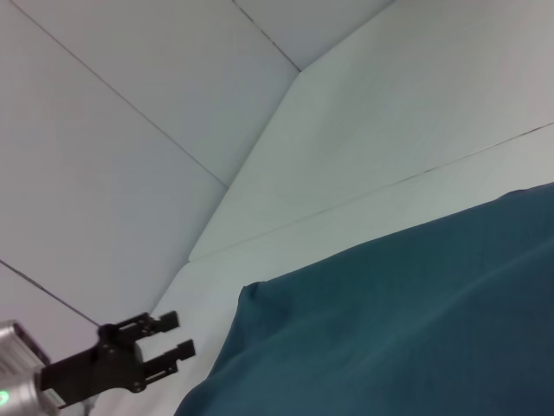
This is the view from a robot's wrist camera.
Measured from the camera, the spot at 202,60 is 1210 mm away.
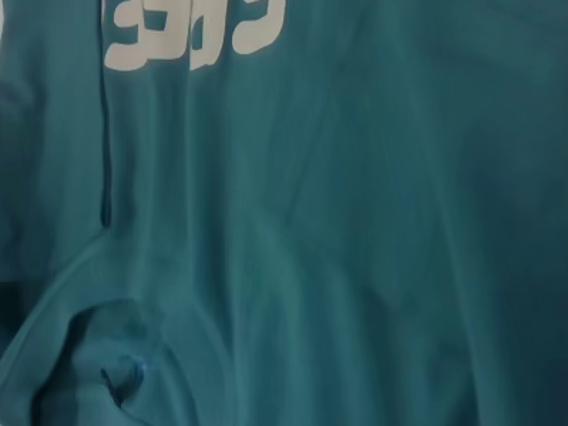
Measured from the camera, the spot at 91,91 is 455 mm away.
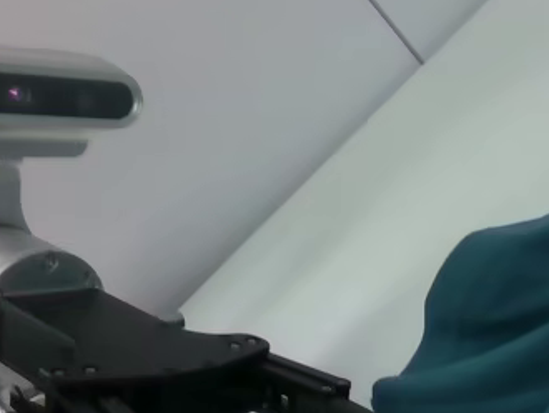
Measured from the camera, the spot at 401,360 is 496 mm away.
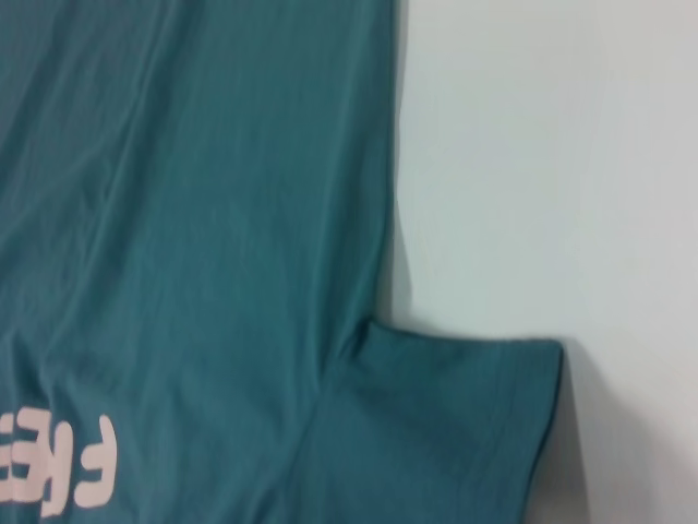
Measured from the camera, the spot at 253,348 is 315 mm away.
